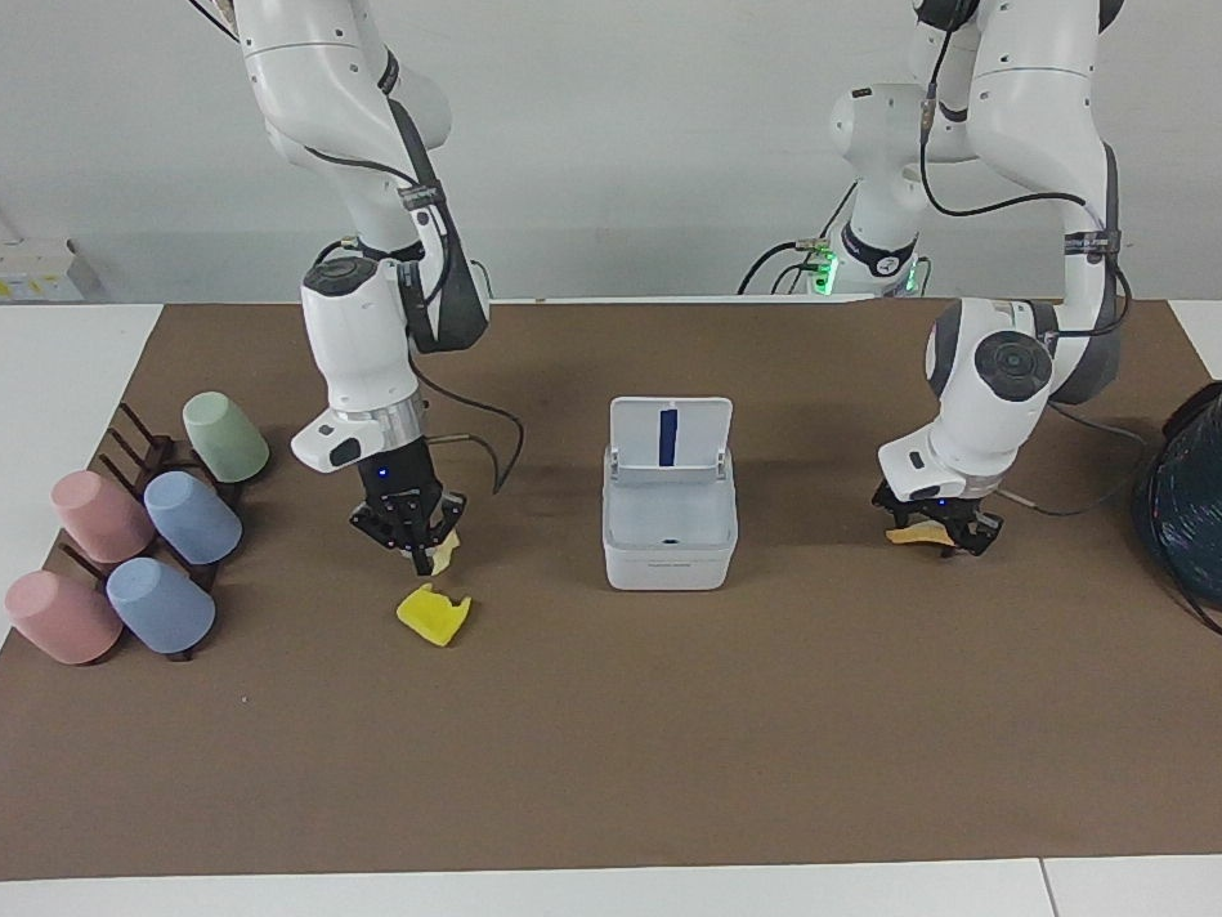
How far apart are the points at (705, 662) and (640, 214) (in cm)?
127.9
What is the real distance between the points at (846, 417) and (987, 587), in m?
0.293
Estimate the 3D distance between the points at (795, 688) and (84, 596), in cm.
77.4
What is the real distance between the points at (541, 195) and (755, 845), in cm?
147.6
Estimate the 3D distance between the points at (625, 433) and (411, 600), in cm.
31.6
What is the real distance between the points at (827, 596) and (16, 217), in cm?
198.4
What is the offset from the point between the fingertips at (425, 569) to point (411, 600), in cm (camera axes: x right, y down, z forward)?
-1.7, 3.6, 0.1
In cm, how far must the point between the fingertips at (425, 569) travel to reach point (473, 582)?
6.3
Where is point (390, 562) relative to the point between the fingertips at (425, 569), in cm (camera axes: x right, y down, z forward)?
-5.6, -0.2, 5.0
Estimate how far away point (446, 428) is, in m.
1.094
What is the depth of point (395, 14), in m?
1.487
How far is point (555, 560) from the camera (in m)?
0.974
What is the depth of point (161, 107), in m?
1.613
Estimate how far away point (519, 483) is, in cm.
104.2
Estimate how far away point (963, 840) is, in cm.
79.5
